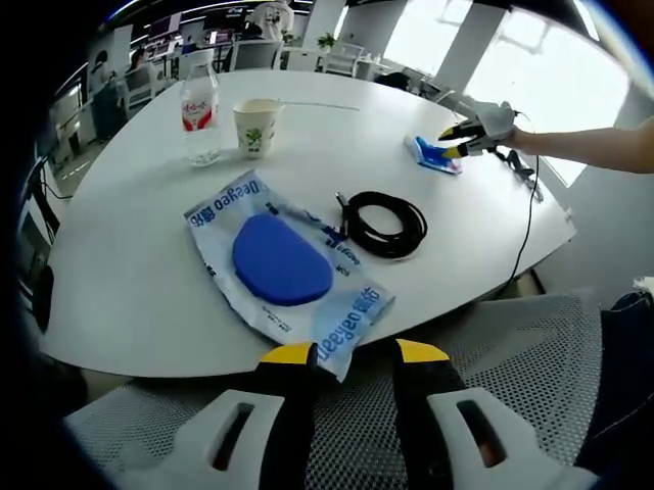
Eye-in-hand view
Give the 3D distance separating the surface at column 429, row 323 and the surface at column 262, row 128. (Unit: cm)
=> 32.2cm
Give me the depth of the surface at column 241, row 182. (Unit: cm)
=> 21.5cm
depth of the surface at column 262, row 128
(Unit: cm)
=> 24.2cm
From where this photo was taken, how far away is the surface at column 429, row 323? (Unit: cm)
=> 21.6cm
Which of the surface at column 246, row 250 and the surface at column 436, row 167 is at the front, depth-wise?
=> The surface at column 246, row 250
